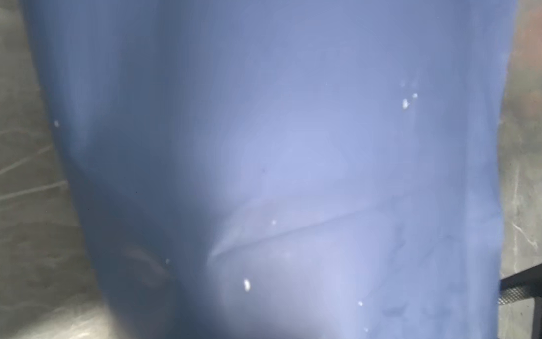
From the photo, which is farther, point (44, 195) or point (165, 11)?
point (44, 195)

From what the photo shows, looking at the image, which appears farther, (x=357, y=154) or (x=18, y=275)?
(x=18, y=275)

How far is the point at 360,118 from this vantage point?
0.255 feet

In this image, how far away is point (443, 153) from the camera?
0.11 m

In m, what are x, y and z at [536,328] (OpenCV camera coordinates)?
(0.149, 0.087, 0.214)

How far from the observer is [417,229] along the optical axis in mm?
103

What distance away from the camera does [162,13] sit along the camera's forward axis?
59 millimetres

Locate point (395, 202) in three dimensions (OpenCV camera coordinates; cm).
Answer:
(3.1, 0.9, 9.2)

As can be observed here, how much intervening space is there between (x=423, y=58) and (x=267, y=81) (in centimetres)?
4.6

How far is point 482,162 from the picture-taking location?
0.410 feet

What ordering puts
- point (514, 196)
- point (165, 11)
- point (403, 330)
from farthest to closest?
point (514, 196) > point (403, 330) > point (165, 11)

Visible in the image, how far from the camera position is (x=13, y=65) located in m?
0.11

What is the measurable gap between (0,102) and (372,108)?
0.12 meters

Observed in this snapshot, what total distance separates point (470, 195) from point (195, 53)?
0.10 meters

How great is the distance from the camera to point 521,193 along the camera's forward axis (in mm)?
363

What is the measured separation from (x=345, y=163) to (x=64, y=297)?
0.364 ft

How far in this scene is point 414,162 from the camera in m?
0.10

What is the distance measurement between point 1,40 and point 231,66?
99 millimetres

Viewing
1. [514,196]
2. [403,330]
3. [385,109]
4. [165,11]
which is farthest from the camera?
[514,196]

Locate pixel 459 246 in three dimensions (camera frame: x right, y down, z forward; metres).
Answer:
(0.061, 0.025, 0.121)

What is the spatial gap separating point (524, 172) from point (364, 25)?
364 mm

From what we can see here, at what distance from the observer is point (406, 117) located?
0.09 metres

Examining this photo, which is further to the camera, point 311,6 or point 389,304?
point 389,304
